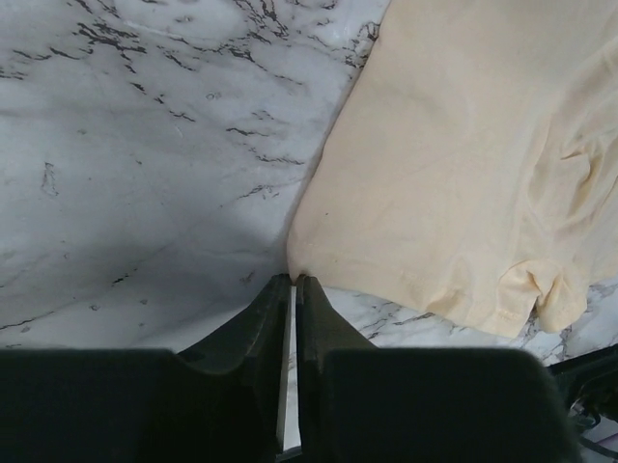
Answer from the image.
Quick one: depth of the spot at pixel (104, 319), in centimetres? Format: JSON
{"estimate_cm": 12.5}
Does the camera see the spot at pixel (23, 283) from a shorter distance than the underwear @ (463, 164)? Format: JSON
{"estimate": true}
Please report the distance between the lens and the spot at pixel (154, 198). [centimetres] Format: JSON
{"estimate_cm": 11.6}
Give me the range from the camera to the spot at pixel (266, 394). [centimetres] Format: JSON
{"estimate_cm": 8.8}
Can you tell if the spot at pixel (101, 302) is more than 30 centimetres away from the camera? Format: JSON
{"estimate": false}
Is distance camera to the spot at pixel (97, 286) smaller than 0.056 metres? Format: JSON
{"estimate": false}
